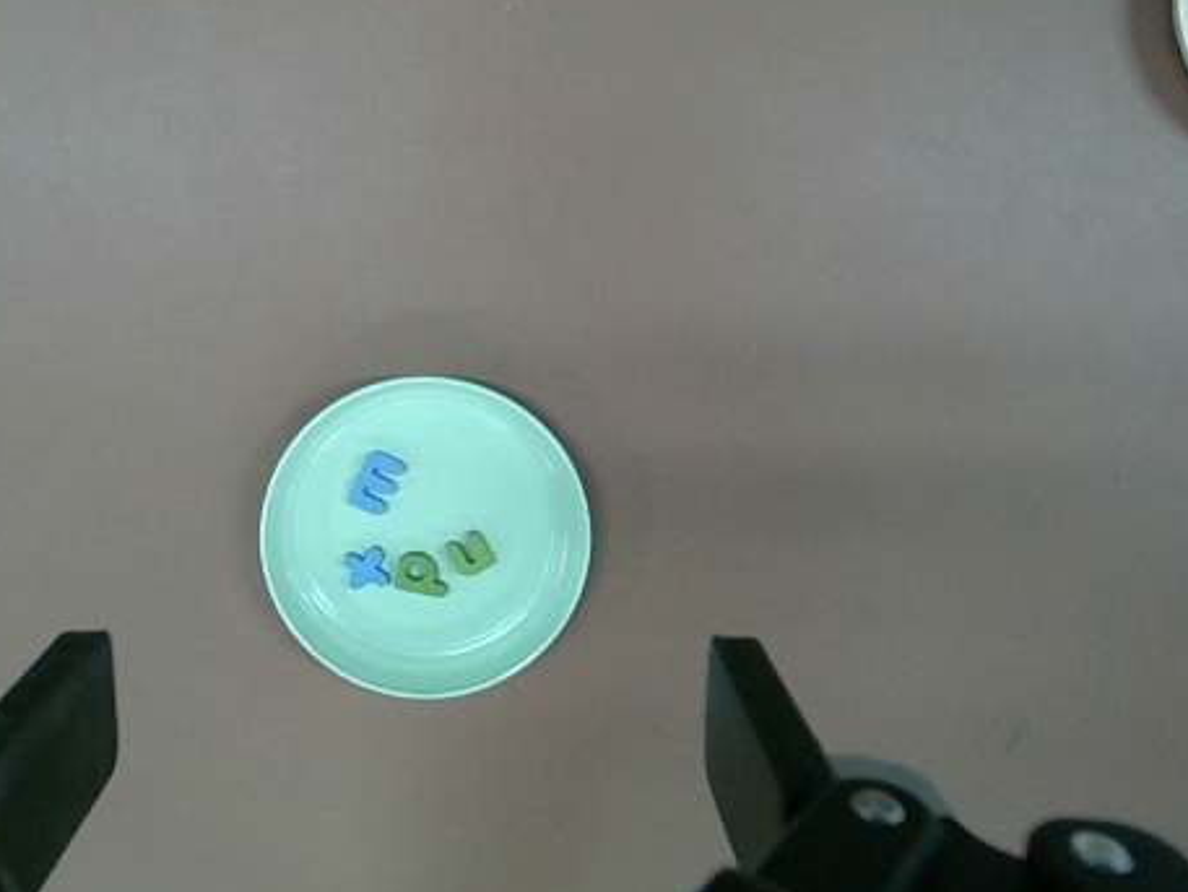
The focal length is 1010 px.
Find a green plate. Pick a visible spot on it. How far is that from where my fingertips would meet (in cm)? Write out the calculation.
Where the fingertips would meet: at (410, 693), depth: about 16.4 cm
Green plate: at (427, 529), depth: about 62.8 cm
Forward = object depth - fingertip depth = 62.8 - 16.4 = 46.4 cm
Right of the fingertips: about -1.8 cm
Down from the fingertips: about 7.2 cm
Distance = sqrt(forward^2 + right^2 + down^2) = sqrt(46.4^2 + (-1.8)^2 + 7.2^2) = 47.0 cm
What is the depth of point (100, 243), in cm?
61.6
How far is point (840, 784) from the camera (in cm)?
11.2
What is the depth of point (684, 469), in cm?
63.0
